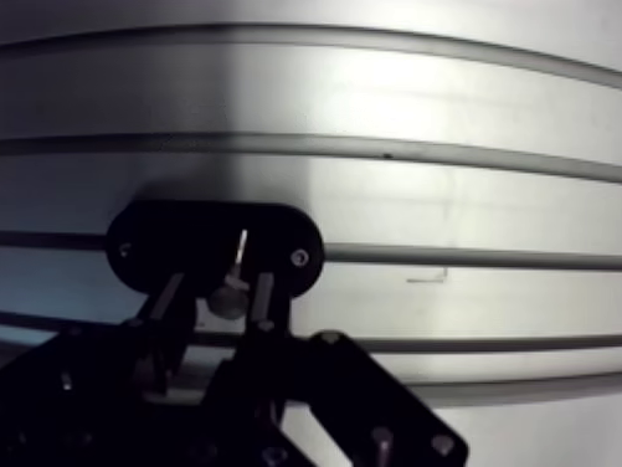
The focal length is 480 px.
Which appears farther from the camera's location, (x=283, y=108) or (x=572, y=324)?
(x=572, y=324)

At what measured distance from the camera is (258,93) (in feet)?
0.667

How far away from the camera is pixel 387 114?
0.676 ft

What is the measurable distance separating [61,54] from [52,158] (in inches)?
2.05

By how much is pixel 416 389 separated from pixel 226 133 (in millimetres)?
167

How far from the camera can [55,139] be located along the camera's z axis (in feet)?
0.689

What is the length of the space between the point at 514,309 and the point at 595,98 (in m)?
0.119

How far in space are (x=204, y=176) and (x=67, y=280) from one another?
95 mm

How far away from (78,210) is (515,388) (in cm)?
25.8

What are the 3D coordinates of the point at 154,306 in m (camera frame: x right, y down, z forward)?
(-0.053, 0.024, 0.153)

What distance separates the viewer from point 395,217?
220 millimetres

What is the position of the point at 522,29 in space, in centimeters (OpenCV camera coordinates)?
(9.9, -9.7, 19.3)

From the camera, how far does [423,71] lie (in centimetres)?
20.1

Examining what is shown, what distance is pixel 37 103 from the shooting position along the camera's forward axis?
0.201 meters

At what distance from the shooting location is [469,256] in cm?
22.8

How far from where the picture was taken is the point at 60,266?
22.6 cm

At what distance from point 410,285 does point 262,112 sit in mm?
108

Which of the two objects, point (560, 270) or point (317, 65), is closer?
point (317, 65)

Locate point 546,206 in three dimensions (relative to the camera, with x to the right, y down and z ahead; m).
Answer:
(0.119, -0.014, 0.219)

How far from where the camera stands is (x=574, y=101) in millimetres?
203

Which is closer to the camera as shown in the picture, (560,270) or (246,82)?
(246,82)
